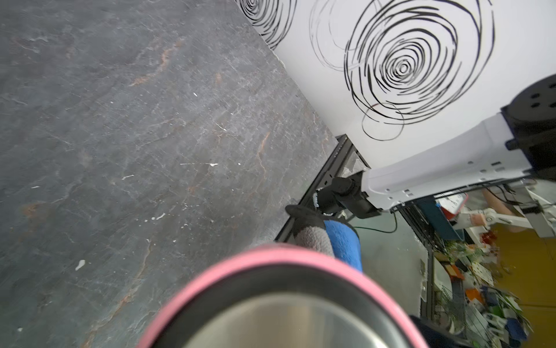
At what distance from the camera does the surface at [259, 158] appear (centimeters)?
45.2 cm
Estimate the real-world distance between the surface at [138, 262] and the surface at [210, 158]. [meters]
0.194 m
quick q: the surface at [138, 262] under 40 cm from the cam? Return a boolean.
True
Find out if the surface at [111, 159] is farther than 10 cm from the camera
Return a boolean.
True
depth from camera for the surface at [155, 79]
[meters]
0.374 m
